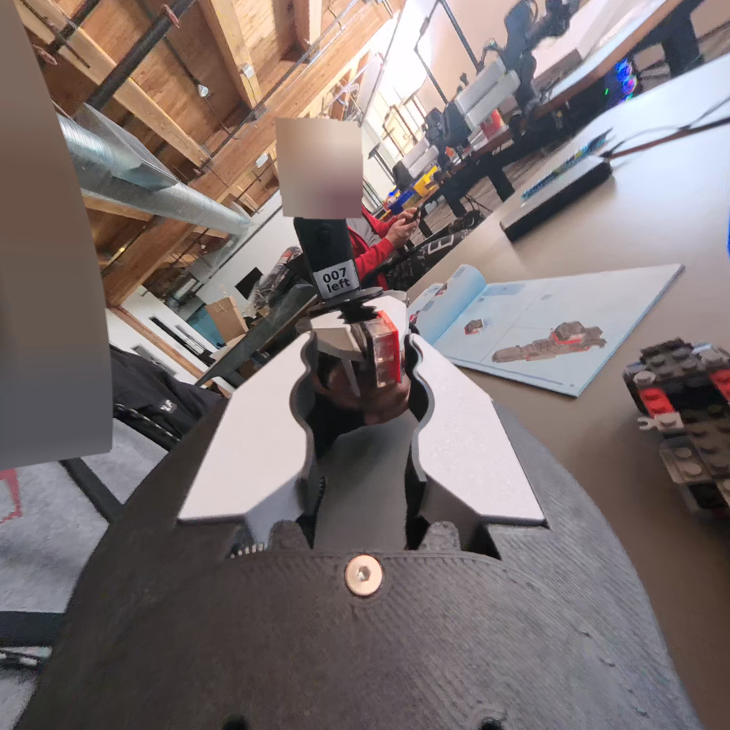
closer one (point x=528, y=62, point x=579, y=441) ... point x=579, y=441
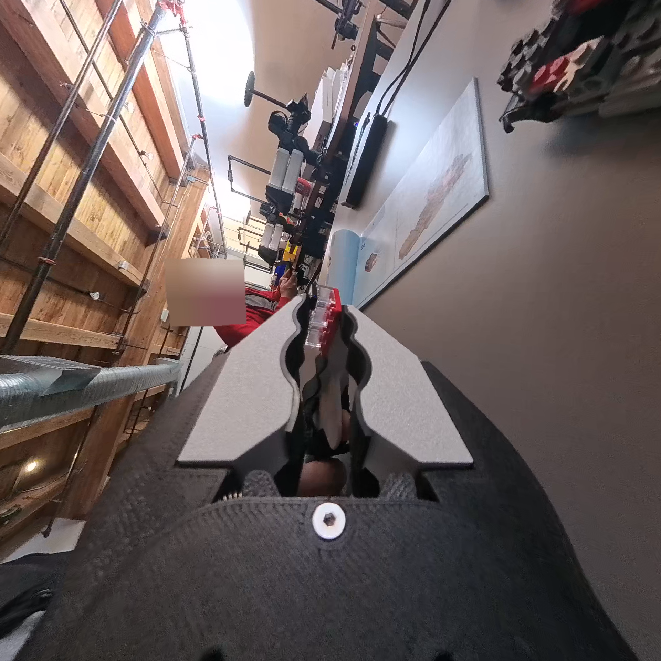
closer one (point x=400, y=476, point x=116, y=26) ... point x=400, y=476
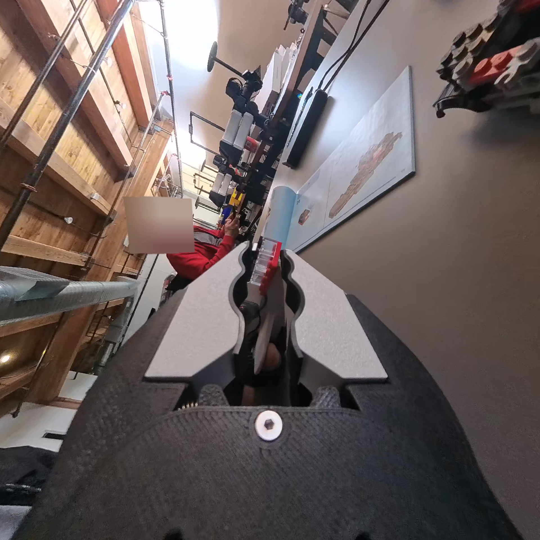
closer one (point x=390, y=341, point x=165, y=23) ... point x=390, y=341
